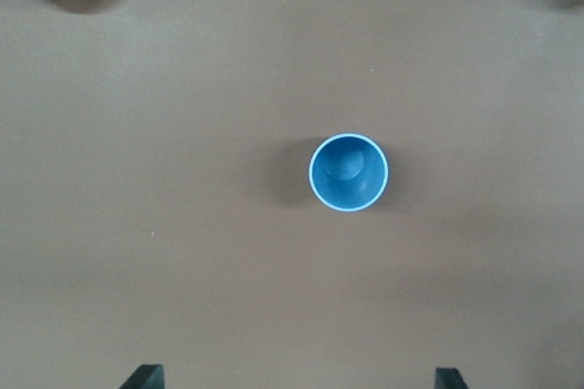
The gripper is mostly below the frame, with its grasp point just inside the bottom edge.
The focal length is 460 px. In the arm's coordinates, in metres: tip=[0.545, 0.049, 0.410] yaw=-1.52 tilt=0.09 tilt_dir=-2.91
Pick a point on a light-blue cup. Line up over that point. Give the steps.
Light-blue cup: pixel (348, 171)
Where the gripper would land: (316, 192)
Offset right in the picture ≈ 0.038 m
Offset up in the picture ≈ 0.026 m
Picture right, in the arm's axes = (cos(yaw), sin(yaw)) = (cos(-1.52), sin(-1.52)) = (0.051, -0.999)
Picture up, in the arm's axes = (-sin(yaw), cos(yaw)) = (0.999, 0.051)
Move = offset right * picture right + offset up * picture up = 0.038 * (0.051, -0.999) + 0.026 * (0.999, 0.051) = (0.028, -0.037) m
Goal = tip + move = (0.545, 0.049) + (0.028, -0.037) = (0.573, 0.012) m
Distance to move = sqrt(0.028^2 + (-0.037)^2) = 0.046 m
Lined up before the move (within 0.02 m)? 0.046 >= 0.02, so no
